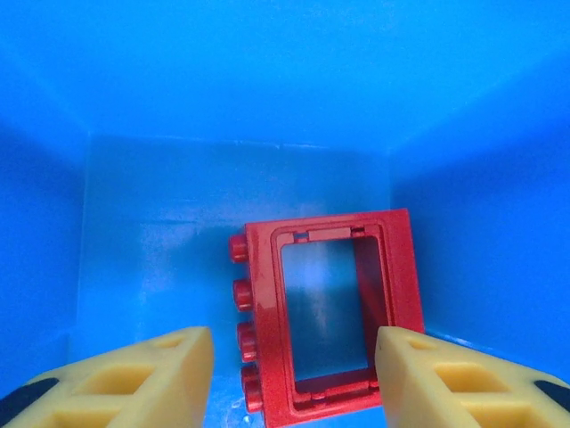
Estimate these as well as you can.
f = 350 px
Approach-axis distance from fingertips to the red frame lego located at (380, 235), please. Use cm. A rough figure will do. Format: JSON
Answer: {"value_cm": 4}
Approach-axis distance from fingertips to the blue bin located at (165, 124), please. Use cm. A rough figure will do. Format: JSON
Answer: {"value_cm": 6}
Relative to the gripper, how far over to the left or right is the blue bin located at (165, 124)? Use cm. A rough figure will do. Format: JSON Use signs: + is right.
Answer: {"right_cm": -5}
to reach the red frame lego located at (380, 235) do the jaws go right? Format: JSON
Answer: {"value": true}
